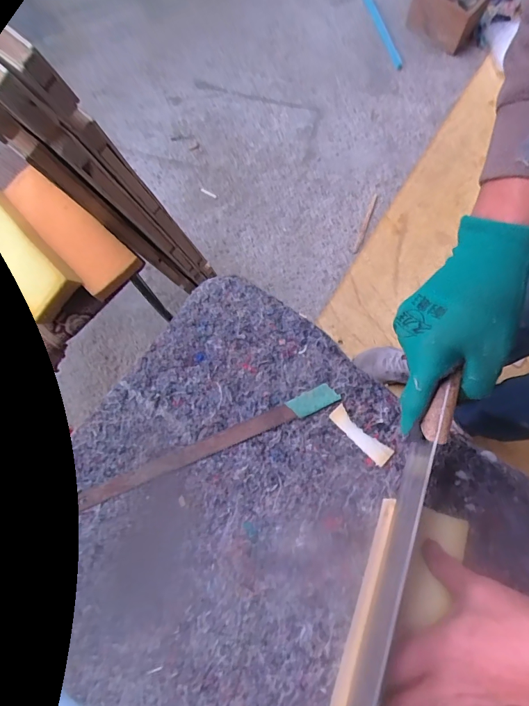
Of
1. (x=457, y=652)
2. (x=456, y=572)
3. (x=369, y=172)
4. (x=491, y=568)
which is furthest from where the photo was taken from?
(x=369, y=172)

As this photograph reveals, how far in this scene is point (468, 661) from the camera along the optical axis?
11.18 inches

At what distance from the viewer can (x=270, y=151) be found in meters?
1.42

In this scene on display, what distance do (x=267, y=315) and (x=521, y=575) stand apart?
39.2 centimetres

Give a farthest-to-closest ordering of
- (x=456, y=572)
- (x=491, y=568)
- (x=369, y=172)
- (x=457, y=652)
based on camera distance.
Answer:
(x=369, y=172)
(x=491, y=568)
(x=456, y=572)
(x=457, y=652)

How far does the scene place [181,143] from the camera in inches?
59.41

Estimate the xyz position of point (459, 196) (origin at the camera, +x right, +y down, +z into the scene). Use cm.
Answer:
(64.8, -51.7, 130.9)

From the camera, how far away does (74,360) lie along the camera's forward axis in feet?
3.81

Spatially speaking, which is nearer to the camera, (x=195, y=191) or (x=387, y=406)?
(x=387, y=406)

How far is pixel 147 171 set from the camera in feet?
4.84

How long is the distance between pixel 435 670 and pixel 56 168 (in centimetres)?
73.0

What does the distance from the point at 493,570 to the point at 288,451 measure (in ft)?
0.80

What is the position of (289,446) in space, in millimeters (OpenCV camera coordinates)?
(29, 106, 444)

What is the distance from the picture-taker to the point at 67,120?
1.787 feet

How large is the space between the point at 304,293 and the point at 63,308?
2.321 ft

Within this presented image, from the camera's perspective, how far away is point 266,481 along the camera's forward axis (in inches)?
17.05

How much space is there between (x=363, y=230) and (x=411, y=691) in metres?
1.20

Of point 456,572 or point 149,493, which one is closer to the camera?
point 456,572

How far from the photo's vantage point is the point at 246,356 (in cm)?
47.8

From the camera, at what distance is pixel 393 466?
16.86 inches

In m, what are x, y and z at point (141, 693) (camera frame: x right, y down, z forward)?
(-0.124, 0.343, 0.387)

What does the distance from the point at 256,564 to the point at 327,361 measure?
0.775 ft

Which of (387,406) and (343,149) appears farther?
(343,149)
